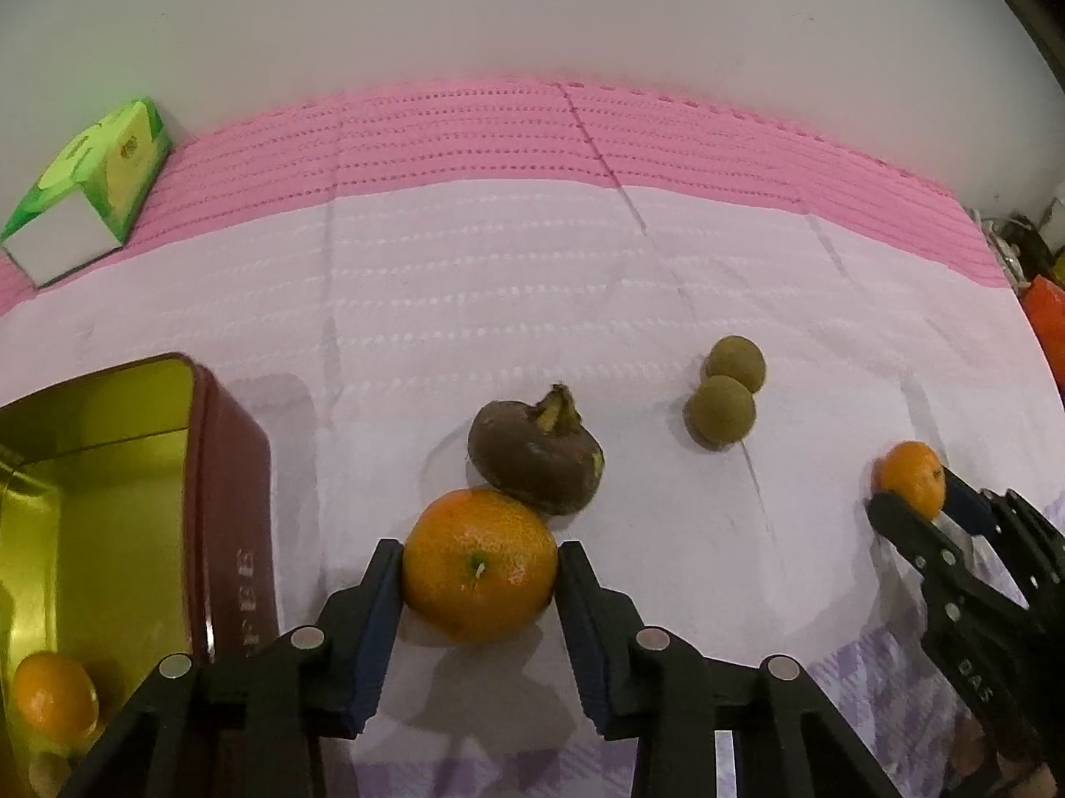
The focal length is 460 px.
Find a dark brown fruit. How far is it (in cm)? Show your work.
Position in the image: (535, 452)
Opposite edges: (506, 400), (568, 513)
Size in pixels = sqrt((568 - 506)^2 + (513 - 400)^2) = 129 px
Actual size ≈ 3.5 cm
Distance from the camera = focal length * actual size / size in pixels = 460 * 3.5 / 129 = 12.5 cm
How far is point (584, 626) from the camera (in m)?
0.09
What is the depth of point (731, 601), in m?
0.13
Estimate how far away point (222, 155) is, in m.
0.24
